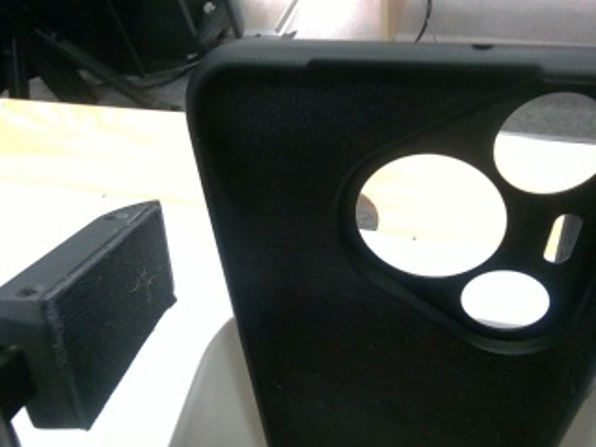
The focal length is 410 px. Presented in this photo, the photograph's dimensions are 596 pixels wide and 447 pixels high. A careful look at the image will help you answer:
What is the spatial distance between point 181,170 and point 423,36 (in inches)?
51.69

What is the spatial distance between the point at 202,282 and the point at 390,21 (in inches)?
52.60

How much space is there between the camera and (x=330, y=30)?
1.46 metres

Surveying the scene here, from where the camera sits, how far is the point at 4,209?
29.1cm

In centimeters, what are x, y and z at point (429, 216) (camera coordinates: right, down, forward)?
(8.1, -0.4, 24.2)

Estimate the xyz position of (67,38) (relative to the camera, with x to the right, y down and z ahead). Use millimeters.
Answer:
(-694, -563, 1284)

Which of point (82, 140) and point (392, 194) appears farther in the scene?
point (82, 140)

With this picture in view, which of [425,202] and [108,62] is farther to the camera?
[108,62]

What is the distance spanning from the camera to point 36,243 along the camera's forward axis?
0.27 meters

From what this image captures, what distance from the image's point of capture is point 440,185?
0.25 m

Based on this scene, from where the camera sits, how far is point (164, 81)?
1.44 m

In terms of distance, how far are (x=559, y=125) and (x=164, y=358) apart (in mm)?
1252

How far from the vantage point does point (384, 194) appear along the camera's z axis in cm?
26.0

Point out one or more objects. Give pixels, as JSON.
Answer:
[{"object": "white tray", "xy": [209, 392]}]

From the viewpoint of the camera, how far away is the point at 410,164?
26.7 cm

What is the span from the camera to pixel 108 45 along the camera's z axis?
1312 millimetres

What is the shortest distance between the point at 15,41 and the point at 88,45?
7.13 inches
